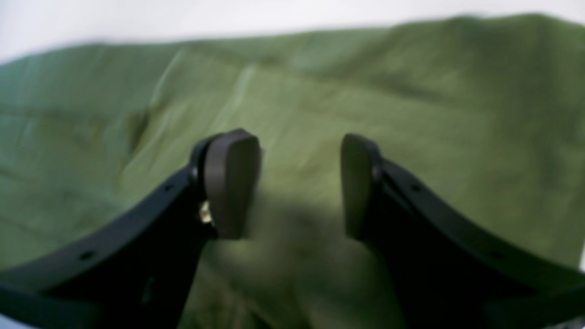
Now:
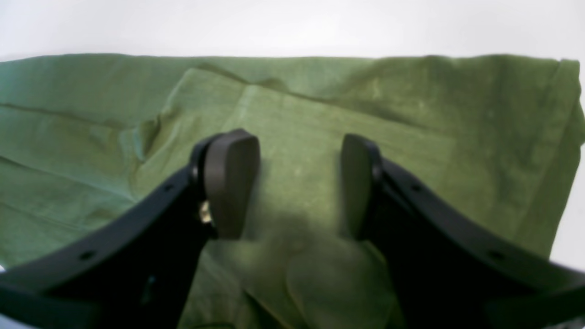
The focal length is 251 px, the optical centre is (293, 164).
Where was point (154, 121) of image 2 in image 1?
[141, 116]
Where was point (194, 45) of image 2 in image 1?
[184, 29]
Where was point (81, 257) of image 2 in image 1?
on the gripper
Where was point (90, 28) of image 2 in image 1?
[76, 15]
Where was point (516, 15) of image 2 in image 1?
out of view
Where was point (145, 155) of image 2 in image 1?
[131, 153]
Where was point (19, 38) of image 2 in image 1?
[6, 29]
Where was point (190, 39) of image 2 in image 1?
[180, 23]
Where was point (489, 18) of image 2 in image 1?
out of view
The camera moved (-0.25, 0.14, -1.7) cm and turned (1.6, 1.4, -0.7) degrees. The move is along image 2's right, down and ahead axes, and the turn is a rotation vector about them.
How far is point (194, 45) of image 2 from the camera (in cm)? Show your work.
In image 1: (184, 29)
Lens distortion: small
With the camera's turn undone = (184, 29) rotated by (-1.6, -1.4, 0.7) degrees = (180, 35)
Disparity in x = 180 - 194 = -14 px
Pixels from centre = 180 - 293 = -113 px
Depth = (focal length * move right - pixels from centre * move ahead) / disparity = (251 * (-0.25) - (-113) * (-1.7)) / (-14) = (-62.75 - 192.1) / (-14) = -254.85 / (-14) = 18.2 cm
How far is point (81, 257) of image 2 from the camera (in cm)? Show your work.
In image 1: it moves with the camera, so can't triangulate
Depth: about 5.2 cm
